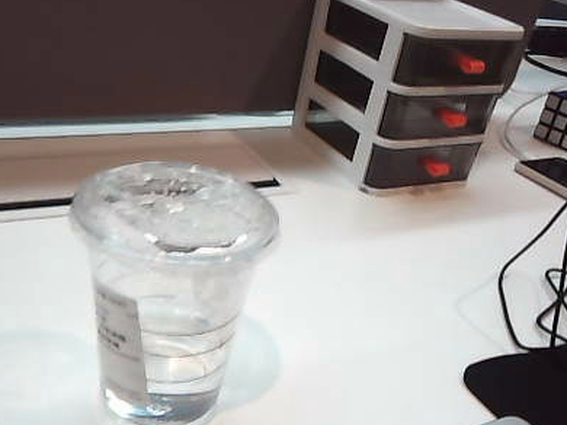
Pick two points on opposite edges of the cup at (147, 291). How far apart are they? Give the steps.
Actual span ~ 13.4 cm
Opposite edges: (106, 406), (194, 164)
Span in the image = sqrt((194 - 106)**2 + (406 - 164)**2) = 258 px
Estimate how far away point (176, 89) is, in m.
0.669
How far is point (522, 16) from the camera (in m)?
0.808
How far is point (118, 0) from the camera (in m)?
0.595
